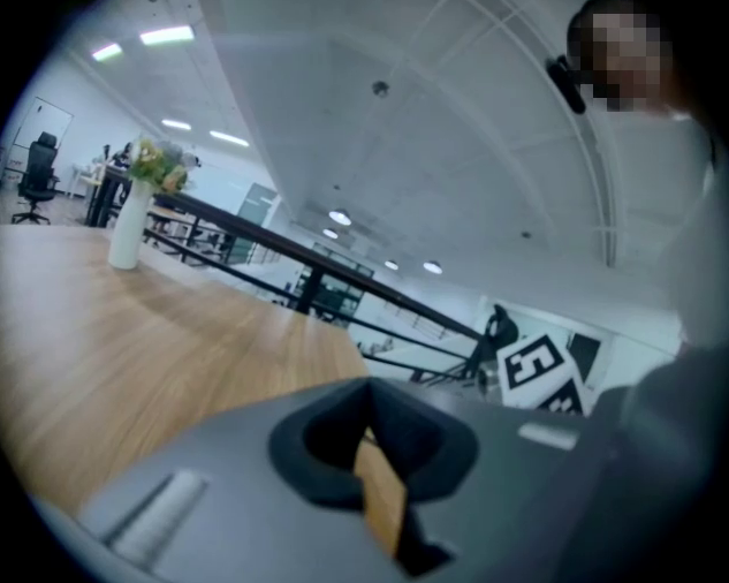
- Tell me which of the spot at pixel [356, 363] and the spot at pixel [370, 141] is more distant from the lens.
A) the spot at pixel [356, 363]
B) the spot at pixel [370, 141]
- B
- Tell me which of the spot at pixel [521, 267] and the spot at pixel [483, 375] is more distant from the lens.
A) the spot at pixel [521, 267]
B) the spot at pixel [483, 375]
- A
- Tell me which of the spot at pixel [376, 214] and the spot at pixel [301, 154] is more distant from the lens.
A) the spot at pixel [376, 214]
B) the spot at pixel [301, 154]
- A
